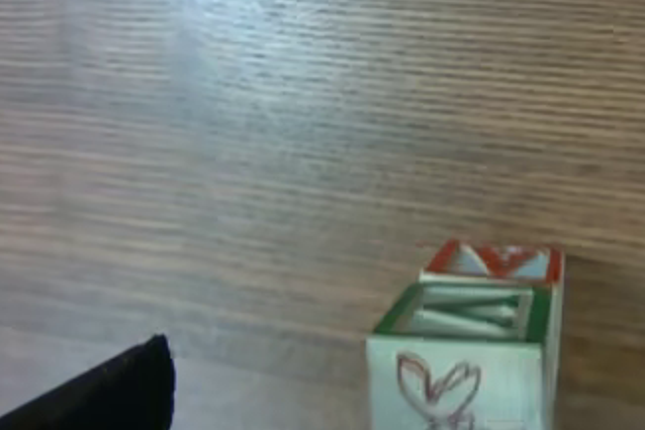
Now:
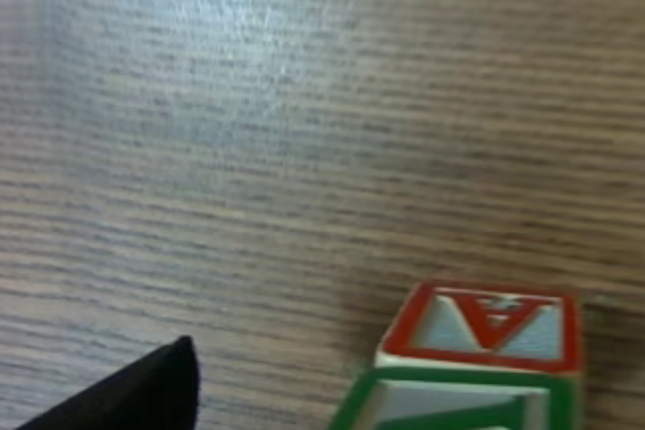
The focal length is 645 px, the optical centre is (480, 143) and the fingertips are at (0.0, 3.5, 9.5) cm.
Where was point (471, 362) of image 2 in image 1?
[485, 278]
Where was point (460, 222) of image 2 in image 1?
[477, 195]
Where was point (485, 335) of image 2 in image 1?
[495, 268]
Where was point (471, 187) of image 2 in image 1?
[485, 169]
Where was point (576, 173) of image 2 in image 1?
[561, 159]
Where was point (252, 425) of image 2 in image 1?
[318, 354]
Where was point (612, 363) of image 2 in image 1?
[591, 301]
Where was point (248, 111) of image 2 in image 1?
[324, 115]
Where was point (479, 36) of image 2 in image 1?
[493, 61]
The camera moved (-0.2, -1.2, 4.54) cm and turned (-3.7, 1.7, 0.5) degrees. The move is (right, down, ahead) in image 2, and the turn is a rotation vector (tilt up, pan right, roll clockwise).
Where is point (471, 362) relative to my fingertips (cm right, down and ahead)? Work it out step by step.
Same point in image 1: (485, 278)
Lens distortion: small
Without the rotation = (485, 278) rotated by (3.7, -1.7, -0.5) degrees = (467, 235)
Disparity in y = 235 − 362 = -127 px
Pixels from centre = 235 − 143 = 92 px
Depth = (focal length × move down − pixels from centre × move ahead) ÷ disparity = (645 × (-1.2) − 92 × 4.54) ÷ (-127) = (-774 − 417.68) ÷ (-127) = -1191.68 ÷ (-127) = 9.4 cm
Right of the camera = (x − centre x) × depth ÷ focal length = (471 − 480) × 9.4 ÷ 645 = -0.1 cm
Down from the camera = (y − centre y) × depth ÷ focal length = (362 − 143) × 9.4 ÷ 645 = 3.2 cm
From the fingertips = (right, down, depth) − fingertips = (-0.1, 3.2, 9.4) − (0.0, 3.5, 9.5) = (-0.1, -0.3, -0.1) cm
If I closed now, would that point be between the fingertips? yes
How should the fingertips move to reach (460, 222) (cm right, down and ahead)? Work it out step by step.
Same point in image 1: (477, 195)
Lens distortion: small
Without the rotation = (477, 195) rotated by (3.7, -1.7, -0.5) degrees = (458, 153)
Disparity in y = 153 − 222 = -69 px
Pixels from centre = 153 − 143 = 10 px
Depth = (focal length × move down − pixels from centre × move ahead) ÷ disparity = (645 × (-1.2) − 10 × 4.54) ÷ (-69) = (-774 − 45.4) ÷ (-69) = -819.4 ÷ (-69) = 11.9 cm
Right of the camera = (x − centre x) × depth ÷ focal length = (460 − 480) × 11.9 ÷ 645 = -0.4 cm
Down from the camera = (y − centre y) × depth ÷ focal length = (222 − 143) × 11.9 ÷ 645 = 1.5 cm
From the fingertips = (right, down, depth) − fingertips = (-0.4, 1.5, 11.9) − (0.0, 3.5, 9.5) = (-0.4, -2.0, 2.4) cm
If I closed now, would that point be between the fingertips? no
